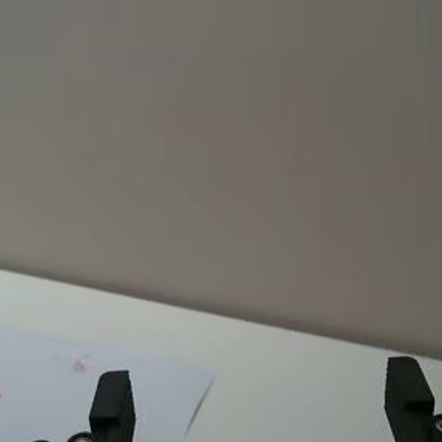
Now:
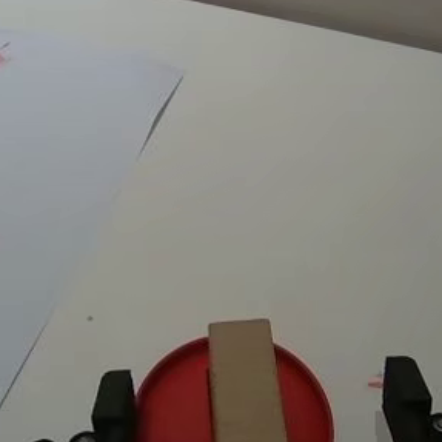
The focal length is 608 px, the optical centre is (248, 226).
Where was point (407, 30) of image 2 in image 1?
[383, 335]
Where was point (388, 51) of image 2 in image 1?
[368, 354]
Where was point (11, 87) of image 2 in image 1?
[90, 389]
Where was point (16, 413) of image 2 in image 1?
out of view
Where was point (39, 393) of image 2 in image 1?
out of view
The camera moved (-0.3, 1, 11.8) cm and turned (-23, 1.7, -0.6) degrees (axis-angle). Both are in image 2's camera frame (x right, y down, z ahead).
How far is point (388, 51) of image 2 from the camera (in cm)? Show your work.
In image 1: (368, 354)
Lens distortion: small
Corrected for the turn = (368, 354) rotated by (23, -1.7, 0.6) degrees = (349, 108)
Parallax in y = 108 - 51 = 57 px
Pixels from centre = 108 - 226 = -118 px
Depth = (focal length × move down - pixels from centre × move ahead) / parallax = (608 × 1 - (-118) × 11.8) / 57 = (608 - (-1392.4)) / 57 = 2000.4 / 57 = 35.1 cm
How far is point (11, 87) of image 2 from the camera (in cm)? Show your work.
In image 1: (90, 389)
Lens distortion: small
Corrected for the turn = (90, 389) rotated by (23, -1.7, 0.6) degrees = (74, 139)
Parallax in x = 74 - 11 = 63 px
Pixels from centre = 74 - 248 = -174 px
Depth = (focal length × move right - pixels from centre × move ahead) / parallax = (608 × (-0.3) - (-174) × 11.8) / 63 = (-182.4 - (-2053.2)) / 63 = 1870.8 / 63 = 29.7 cm
